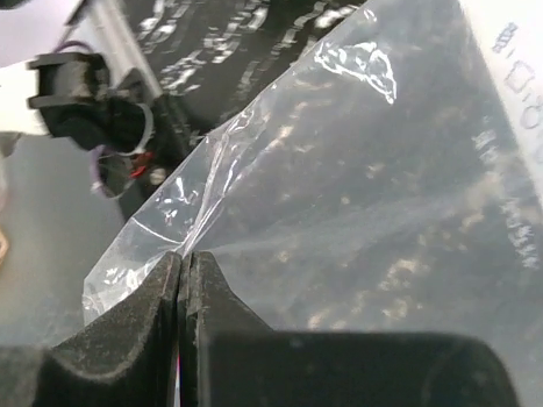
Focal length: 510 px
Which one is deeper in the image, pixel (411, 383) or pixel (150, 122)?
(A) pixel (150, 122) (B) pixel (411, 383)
(A)
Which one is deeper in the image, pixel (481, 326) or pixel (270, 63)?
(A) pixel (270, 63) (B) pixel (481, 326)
(A)
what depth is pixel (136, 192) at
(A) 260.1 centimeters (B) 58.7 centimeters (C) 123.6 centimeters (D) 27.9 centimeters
(B)
